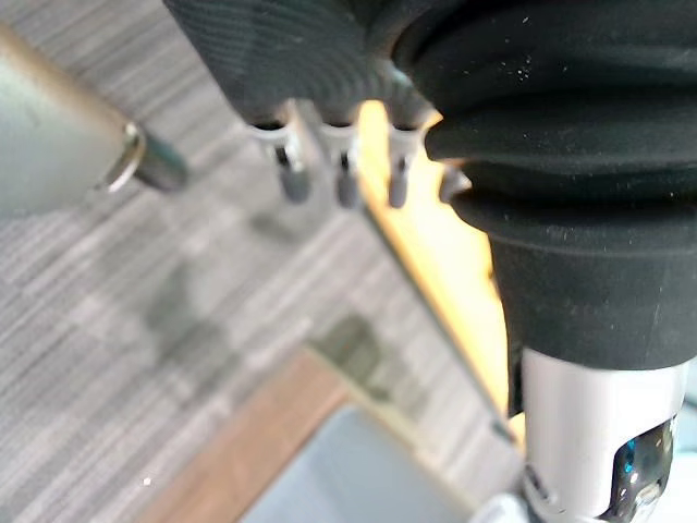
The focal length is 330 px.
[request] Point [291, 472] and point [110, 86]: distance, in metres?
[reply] about 0.607 m
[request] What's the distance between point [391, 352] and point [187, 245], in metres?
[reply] about 0.578 m
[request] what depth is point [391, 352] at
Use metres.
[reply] about 0.898 m
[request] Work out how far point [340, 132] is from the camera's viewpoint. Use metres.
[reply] about 0.128 m
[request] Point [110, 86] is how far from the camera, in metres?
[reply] about 0.436 m
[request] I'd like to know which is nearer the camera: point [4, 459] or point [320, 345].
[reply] point [4, 459]
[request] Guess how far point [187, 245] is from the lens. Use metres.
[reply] about 0.538 m
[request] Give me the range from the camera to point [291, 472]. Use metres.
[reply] about 0.521 m
